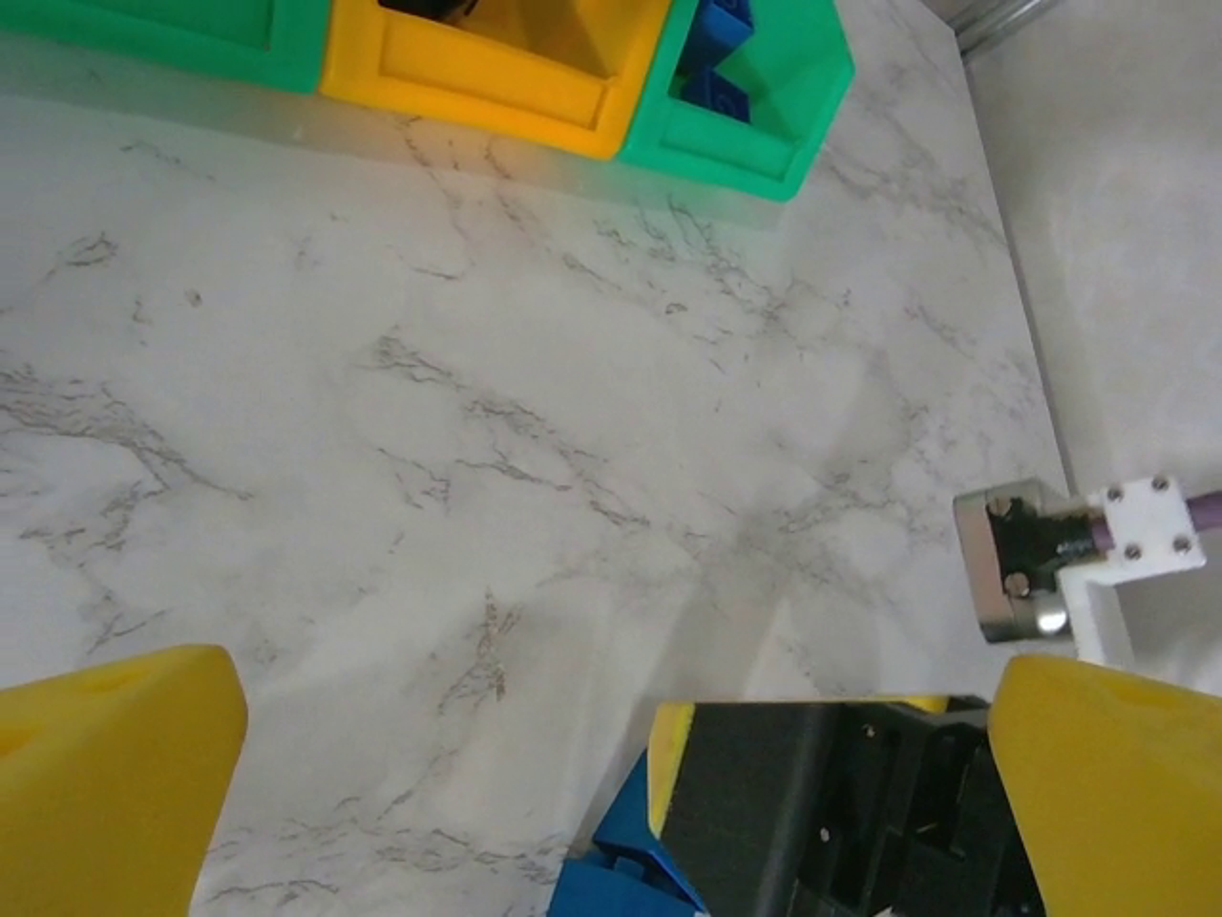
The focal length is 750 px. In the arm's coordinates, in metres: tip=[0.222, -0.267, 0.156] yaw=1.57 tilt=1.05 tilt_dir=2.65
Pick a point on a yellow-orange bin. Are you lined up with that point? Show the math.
Yellow-orange bin: pixel (545, 71)
Spot straight below the gripper: (274, 706)
Offset right in the image ≈ 0.042 m
Offset up in the image ≈ 0.214 m
Image right, in the arm's axes = (cos(yaw), sin(yaw)) = (cos(1.57), sin(1.57)) = (0.001, 1.000)
Image up, in the arm's axes = (-sin(yaw), cos(yaw)) = (-1.000, 0.001)
Move = offset right × image right + offset up × image up = 0.042 × (0.001, 1.000) + 0.214 × (-1.000, 0.001) = (-0.214, 0.042) m
New position = tip + move = (0.222, -0.267) + (-0.214, 0.042) = (0.008, -0.225) m
Length of the move = √((-0.214)² + 0.042²) = 0.218 m
Lined up (within 0.02 m)? 0.218 ≥ 0.02, so no
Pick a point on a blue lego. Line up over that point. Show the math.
Blue lego: pixel (707, 90)
Spot straight below the gripper: (274, 706)
Offset right in the image ≈ 0.144 m
Offset up in the image ≈ 0.289 m
Image right, in the arm's axes = (cos(yaw), sin(yaw)) = (cos(1.57), sin(1.57)) = (0.001, 1.000)
Image up, in the arm's axes = (-sin(yaw), cos(yaw)) = (-1.000, 0.001)
Move = offset right × image right + offset up × image up = 0.144 × (0.001, 1.000) + 0.289 × (-1.000, 0.001) = (-0.289, 0.144) m
New position = tip + move = (0.222, -0.267) + (-0.289, 0.144) = (-0.067, -0.123) m
Length of the move = √((-0.289)² + 0.144²) = 0.323 m
Lined up before the move (within 0.02 m)? 0.323 ≥ 0.02, so no
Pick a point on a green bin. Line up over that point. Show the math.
Green bin: pixel (795, 65)
Spot straight below the gripper: (274, 706)
Offset right in the image ≈ 0.175 m
Offset up in the image ≈ 0.301 m
Image right, in the arm's axes = (cos(yaw), sin(yaw)) = (cos(1.57), sin(1.57)) = (0.001, 1.000)
Image up, in the arm's axes = (-sin(yaw), cos(yaw)) = (-1.000, 0.001)
Move = offset right × image right + offset up × image up = 0.175 × (0.001, 1.000) + 0.301 × (-1.000, 0.001) = (-0.301, 0.175) m
New position = tip + move = (0.222, -0.267) + (-0.301, 0.175) = (-0.079, -0.092) m
Length of the move = √((-0.301)² + 0.175²) = 0.348 m
Lined up before the move (within 0.02 m)? 0.348 ≥ 0.02, so no
